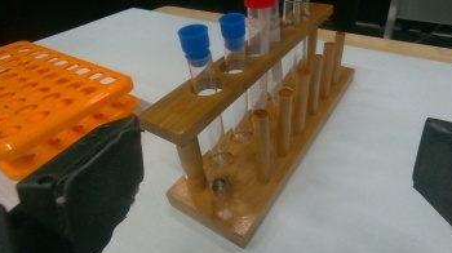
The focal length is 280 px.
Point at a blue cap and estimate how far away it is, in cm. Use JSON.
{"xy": [193, 32], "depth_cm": 16.6}
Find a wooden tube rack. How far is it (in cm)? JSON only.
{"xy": [180, 115], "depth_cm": 15.6}
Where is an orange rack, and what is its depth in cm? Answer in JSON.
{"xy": [48, 96], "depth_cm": 26.1}
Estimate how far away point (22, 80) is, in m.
0.295
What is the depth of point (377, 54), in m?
0.386
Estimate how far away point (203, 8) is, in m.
1.663
